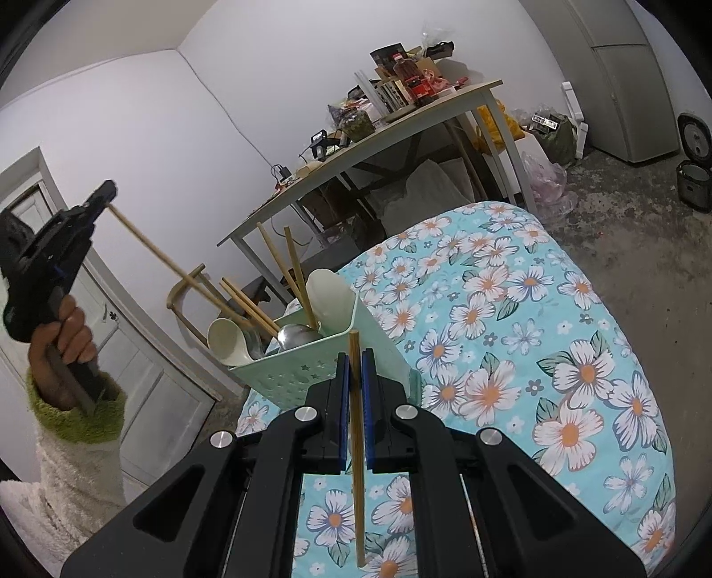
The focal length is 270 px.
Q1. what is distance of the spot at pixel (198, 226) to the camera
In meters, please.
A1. 1.50 m

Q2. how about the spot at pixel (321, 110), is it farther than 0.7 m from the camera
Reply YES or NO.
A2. YES

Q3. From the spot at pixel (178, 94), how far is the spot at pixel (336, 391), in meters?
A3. 2.61 m

